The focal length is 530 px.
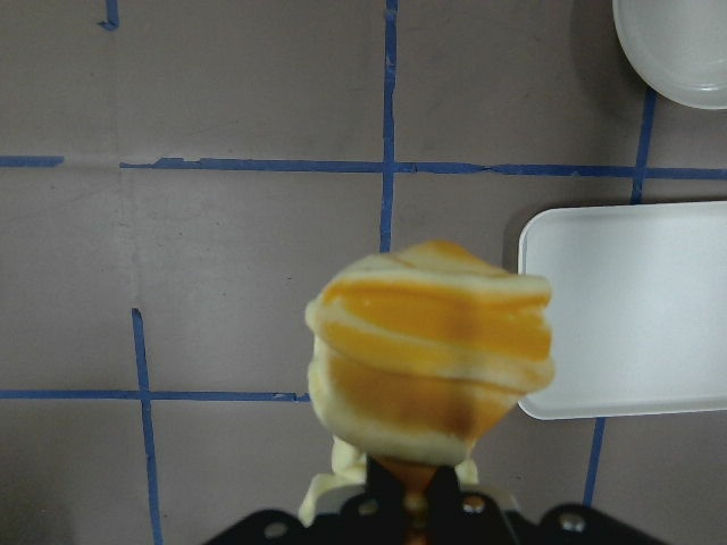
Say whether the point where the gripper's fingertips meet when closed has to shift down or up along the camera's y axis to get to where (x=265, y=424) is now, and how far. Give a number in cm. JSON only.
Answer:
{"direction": "down", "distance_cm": 10.3}

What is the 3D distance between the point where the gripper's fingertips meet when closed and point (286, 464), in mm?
450

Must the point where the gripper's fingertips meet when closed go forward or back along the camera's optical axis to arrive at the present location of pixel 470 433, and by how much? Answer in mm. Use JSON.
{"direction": "back", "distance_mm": 29}

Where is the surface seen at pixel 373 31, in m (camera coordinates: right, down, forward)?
(0.006, -0.211, 0.461)

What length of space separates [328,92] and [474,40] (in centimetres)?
13.6

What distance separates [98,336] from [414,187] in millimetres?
349

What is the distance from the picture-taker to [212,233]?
50.6 cm

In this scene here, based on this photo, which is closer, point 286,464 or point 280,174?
point 280,174

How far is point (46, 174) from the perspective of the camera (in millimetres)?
490

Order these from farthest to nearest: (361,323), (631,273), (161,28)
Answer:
1. (631,273)
2. (161,28)
3. (361,323)

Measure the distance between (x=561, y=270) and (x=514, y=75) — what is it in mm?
189

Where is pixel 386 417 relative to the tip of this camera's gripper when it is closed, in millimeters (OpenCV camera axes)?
(-7, -24, -38)

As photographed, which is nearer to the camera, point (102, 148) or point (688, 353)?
point (102, 148)

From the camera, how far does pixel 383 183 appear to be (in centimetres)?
49.5

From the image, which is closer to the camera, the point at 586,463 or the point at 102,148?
the point at 102,148

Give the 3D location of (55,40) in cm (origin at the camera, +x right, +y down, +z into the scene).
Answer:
(-27.3, -20.4, 46.1)

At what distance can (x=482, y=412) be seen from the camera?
12.8cm

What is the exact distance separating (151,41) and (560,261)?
42.6cm

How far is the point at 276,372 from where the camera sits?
0.544 meters

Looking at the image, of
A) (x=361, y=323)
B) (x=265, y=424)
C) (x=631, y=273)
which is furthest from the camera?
(x=265, y=424)

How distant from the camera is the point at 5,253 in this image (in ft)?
1.675

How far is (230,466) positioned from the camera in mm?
573

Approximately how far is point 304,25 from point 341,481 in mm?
427

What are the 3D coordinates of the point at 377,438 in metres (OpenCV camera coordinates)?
(0.003, 0.039, 0.123)

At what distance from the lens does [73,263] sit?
51.3 cm

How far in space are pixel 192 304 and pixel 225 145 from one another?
6.28 inches

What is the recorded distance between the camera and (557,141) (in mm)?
486
